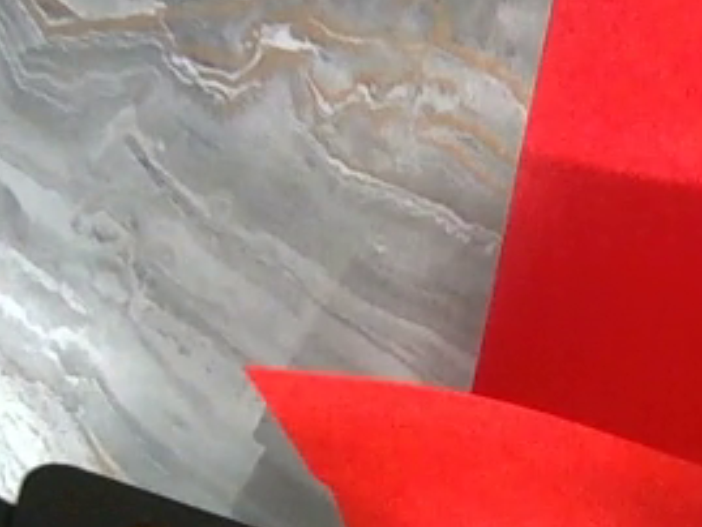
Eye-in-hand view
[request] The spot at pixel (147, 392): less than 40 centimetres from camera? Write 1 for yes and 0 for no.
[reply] 1
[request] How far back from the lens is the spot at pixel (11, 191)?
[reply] 20.5 centimetres
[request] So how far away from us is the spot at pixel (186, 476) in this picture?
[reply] 17.5 centimetres
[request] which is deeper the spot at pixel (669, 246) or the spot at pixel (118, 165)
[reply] the spot at pixel (118, 165)
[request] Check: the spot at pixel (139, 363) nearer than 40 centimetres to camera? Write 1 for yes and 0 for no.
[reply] 1
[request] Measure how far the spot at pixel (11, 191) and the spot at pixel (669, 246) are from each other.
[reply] 13.6 centimetres
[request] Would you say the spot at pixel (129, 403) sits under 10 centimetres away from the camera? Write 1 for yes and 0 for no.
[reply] 0
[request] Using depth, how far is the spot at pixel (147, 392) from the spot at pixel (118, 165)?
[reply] 3.8 centimetres
